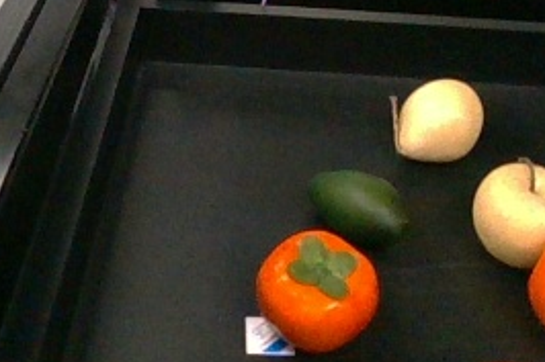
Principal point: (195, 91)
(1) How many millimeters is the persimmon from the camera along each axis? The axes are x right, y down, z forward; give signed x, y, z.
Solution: (84, 141, 576)
